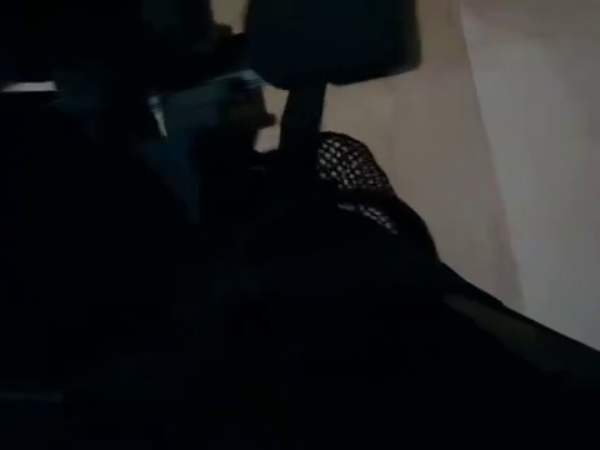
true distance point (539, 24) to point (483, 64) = 38 millimeters
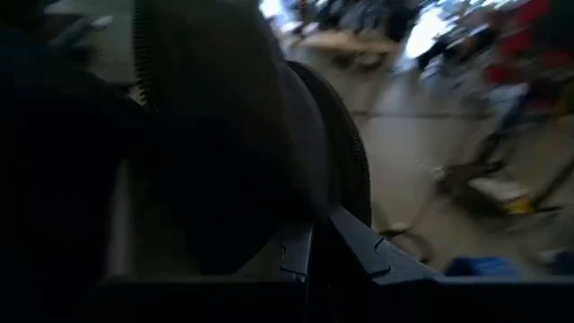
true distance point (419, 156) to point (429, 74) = 1363 millimeters
